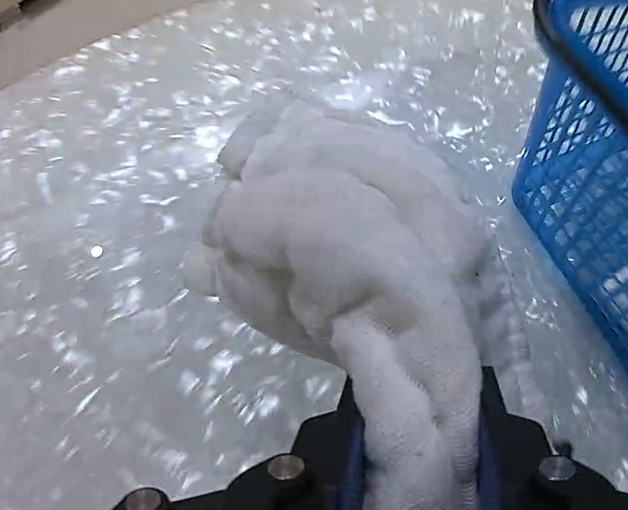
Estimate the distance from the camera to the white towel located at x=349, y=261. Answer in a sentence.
From where the picture was taken, the white towel located at x=349, y=261 is about 9.7 centimeters away.
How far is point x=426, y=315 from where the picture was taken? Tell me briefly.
The camera is separated from point x=426, y=315 by 9.1 centimeters.
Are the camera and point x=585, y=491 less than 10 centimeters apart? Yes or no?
Yes.
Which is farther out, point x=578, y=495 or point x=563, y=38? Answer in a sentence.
Looking at point x=578, y=495 and point x=563, y=38, the one further back is point x=563, y=38.
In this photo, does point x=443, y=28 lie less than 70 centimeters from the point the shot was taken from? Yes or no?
Yes.
